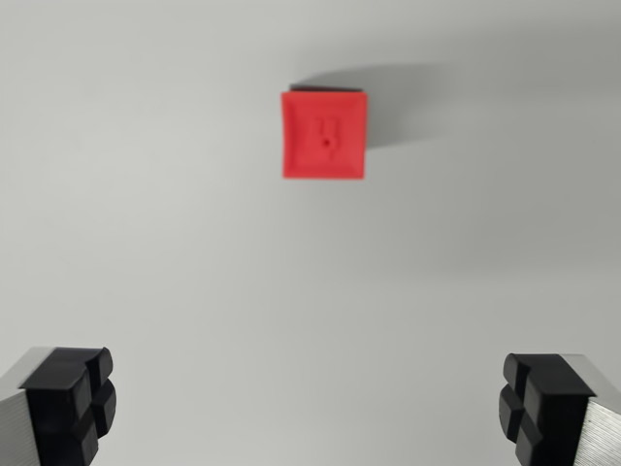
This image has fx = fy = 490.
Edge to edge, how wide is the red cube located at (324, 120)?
5.1cm
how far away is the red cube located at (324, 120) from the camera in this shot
31.4cm
